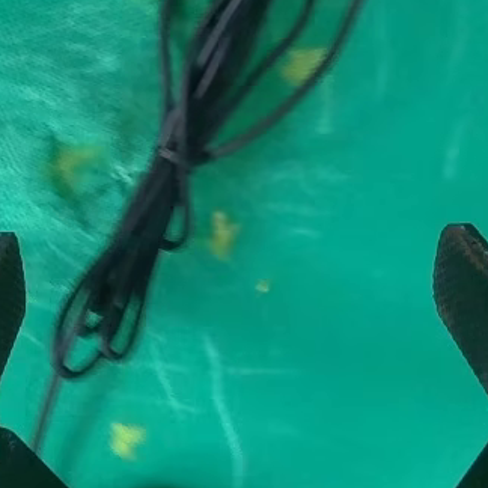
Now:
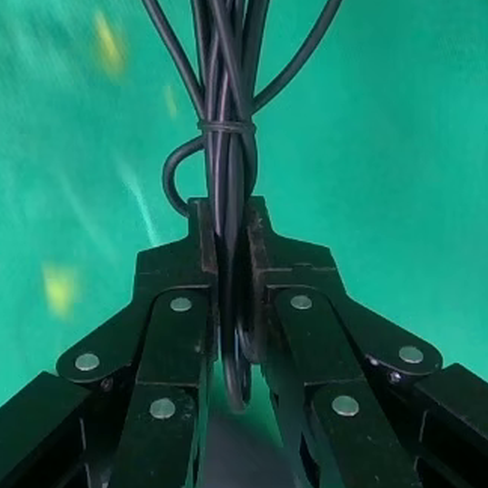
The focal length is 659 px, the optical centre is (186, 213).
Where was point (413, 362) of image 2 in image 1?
on the gripper
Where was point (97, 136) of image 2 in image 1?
[192, 308]
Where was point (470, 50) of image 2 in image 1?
out of view
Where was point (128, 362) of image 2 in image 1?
on the gripper
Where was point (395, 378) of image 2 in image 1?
on the gripper
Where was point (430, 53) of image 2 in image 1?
out of view
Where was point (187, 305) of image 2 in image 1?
on the gripper
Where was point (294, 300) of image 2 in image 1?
on the gripper
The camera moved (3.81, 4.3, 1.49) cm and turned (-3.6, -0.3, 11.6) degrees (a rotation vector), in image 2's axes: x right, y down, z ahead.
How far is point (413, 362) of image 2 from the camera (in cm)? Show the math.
Same point in image 1: it moves with the camera, so can't triangulate
Estimated depth ≈ 10.0 cm
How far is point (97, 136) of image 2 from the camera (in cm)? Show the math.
Same point in image 1: (192, 308)
Lens distortion: small
Without the rotation = (192, 308) rotated by (3.6, 0.3, -11.6) degrees = (210, 263)
Disparity in y = 263 - 136 = 127 px
Pixels from centre = 263 - 213 = 50 px
Depth = (focal length * move down - pixels from centre * move ahead) / disparity = (659 * 4.3 - 50 * 1.49) / 127 = (2833.7 - 74.5) / 127 = 2759.2 / 127 = 21.7 cm
